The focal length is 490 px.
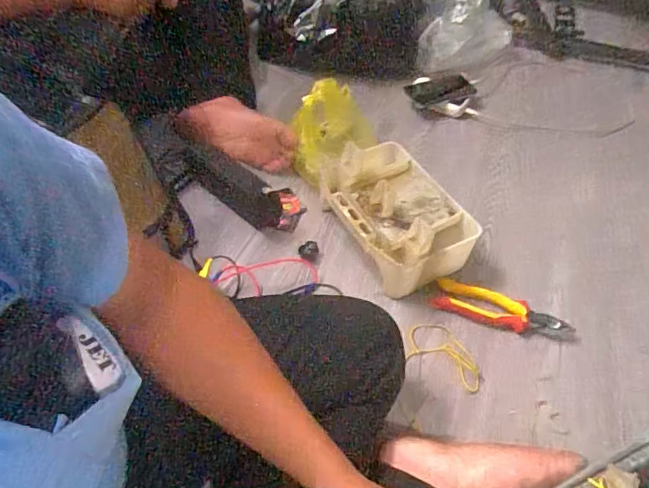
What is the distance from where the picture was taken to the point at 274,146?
0.91m

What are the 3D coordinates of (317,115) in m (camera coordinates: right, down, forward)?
(-0.012, -0.225, 0.855)

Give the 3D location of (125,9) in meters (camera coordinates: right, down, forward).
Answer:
(-0.367, -0.433, 0.901)

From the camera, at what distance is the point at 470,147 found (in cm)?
103.4

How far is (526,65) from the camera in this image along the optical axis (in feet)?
4.01

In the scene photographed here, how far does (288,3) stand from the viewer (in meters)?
1.12

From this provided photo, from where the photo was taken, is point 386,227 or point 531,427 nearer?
point 531,427

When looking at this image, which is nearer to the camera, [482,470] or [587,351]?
[482,470]

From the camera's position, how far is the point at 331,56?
1180 millimetres

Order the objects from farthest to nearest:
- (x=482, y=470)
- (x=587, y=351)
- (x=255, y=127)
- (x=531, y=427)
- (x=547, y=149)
(x=547, y=149)
(x=255, y=127)
(x=587, y=351)
(x=531, y=427)
(x=482, y=470)

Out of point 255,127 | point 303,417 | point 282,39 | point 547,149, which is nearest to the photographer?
point 303,417

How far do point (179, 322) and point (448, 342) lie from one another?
0.43 meters

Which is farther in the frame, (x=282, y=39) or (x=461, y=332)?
(x=282, y=39)

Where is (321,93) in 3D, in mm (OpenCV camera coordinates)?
(-5, -253, 821)

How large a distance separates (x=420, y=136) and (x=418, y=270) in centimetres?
44.5

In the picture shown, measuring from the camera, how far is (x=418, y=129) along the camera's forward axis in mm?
1062

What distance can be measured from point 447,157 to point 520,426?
1.914ft

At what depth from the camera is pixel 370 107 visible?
106.0 cm

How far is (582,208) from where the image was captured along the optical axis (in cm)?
97.7

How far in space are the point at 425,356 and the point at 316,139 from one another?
425mm

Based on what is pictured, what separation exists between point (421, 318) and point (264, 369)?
0.37m

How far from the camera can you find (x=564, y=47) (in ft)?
4.08

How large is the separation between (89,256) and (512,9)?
1446mm
